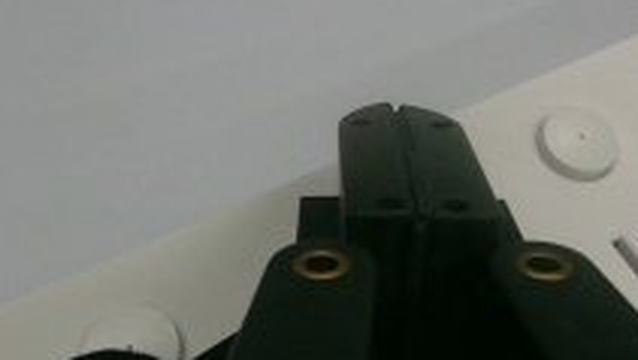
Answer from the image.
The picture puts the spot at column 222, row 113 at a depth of 16 centimetres.
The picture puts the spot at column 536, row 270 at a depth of 8 centimetres.
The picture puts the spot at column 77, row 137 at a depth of 16 centimetres.
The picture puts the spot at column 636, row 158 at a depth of 12 centimetres.
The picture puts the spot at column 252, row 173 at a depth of 15 centimetres.
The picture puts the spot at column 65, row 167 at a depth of 15 centimetres.
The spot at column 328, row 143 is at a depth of 16 centimetres.
